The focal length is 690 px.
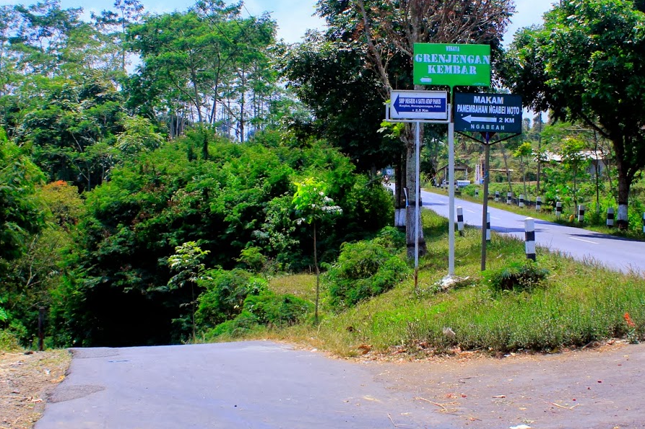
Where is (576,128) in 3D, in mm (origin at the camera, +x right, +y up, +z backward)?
(13714, 4631, -36389)

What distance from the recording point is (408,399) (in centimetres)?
711

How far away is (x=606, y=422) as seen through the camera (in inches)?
221

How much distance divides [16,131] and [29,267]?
17462 mm

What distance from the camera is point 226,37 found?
1550 inches

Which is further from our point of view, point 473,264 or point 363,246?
point 363,246

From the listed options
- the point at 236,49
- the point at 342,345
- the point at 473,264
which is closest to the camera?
the point at 342,345

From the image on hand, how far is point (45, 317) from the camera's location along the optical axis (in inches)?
1092

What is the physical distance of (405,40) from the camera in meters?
18.6

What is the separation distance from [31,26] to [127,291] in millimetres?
48669

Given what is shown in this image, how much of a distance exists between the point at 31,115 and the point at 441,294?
37.3m

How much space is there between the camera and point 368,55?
21.8m

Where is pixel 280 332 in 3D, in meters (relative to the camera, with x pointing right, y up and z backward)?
(-0.82, -2.31, -14.06)

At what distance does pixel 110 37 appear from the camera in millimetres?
56619

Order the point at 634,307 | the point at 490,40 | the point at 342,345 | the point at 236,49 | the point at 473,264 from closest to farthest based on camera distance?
the point at 634,307 → the point at 342,345 → the point at 473,264 → the point at 490,40 → the point at 236,49

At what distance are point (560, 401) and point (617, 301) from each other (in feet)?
9.80

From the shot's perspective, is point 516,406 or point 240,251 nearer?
point 516,406

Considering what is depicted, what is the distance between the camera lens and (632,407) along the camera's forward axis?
19.2 ft

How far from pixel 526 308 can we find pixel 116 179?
20.3 metres

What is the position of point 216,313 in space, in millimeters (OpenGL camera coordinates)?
(-2808, -2595, -18851)

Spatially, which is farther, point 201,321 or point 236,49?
point 236,49

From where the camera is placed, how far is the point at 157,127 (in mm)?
44811

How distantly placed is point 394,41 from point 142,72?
28397mm
